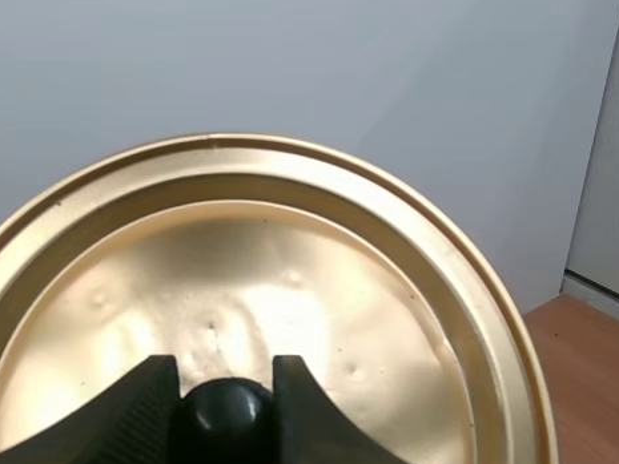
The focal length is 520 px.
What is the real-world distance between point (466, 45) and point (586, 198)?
1.216 ft

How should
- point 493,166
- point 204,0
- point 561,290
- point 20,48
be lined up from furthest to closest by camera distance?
point 561,290
point 493,166
point 204,0
point 20,48

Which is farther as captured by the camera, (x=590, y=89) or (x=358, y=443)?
(x=590, y=89)

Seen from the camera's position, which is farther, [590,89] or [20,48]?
[590,89]

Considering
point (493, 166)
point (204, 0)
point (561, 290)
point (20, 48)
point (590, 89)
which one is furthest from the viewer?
point (561, 290)

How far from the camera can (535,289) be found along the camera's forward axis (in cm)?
78.2

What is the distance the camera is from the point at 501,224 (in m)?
0.658

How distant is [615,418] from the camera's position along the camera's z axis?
621 mm

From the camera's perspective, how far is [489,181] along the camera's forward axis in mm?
608

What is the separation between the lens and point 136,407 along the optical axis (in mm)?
94

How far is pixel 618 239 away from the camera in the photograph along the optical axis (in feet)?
2.432

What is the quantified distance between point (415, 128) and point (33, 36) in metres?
0.339

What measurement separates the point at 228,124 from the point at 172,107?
0.046m

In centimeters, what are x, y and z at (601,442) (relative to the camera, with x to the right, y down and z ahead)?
(33.1, 23.9, 59.4)

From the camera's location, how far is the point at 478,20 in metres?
0.507

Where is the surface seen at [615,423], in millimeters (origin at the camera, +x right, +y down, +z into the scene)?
(359, 225, 616)

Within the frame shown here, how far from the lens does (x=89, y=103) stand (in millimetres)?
329

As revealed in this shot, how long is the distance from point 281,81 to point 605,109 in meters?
0.504

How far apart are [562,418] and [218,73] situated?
0.557 metres

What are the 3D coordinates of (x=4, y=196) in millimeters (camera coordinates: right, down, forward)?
(-196, -23, 322)

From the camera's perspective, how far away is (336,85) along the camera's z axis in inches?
17.20

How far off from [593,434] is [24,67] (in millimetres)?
670

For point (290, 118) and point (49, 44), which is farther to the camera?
point (290, 118)
